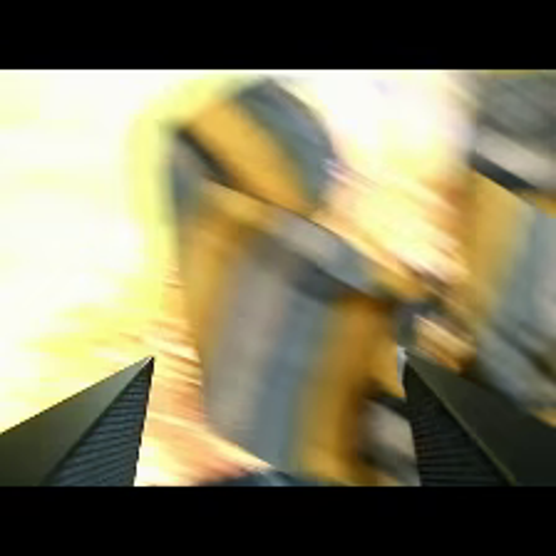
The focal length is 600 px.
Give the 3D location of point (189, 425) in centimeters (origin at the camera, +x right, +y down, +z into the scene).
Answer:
(-4.3, 8.6, 37.0)

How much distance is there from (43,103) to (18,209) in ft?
0.209

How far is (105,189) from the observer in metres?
0.357

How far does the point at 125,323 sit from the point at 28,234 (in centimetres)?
7.6

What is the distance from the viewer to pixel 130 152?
0.361 metres

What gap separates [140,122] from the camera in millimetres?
362

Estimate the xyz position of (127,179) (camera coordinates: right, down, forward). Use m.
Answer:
(-0.080, -0.065, 0.361)

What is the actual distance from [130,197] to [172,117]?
2.21 inches

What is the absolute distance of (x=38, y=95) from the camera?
0.345 metres

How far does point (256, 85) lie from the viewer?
0.381 m

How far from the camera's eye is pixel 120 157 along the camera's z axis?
1.194 ft

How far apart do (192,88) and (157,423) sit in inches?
8.21

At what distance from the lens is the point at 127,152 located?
0.360m

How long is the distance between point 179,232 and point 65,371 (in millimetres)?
108

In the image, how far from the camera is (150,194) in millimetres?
364

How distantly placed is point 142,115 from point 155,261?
90 millimetres

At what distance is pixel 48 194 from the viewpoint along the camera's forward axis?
348 millimetres

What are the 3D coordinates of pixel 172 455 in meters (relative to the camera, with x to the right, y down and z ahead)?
(-0.053, 0.104, 0.367)
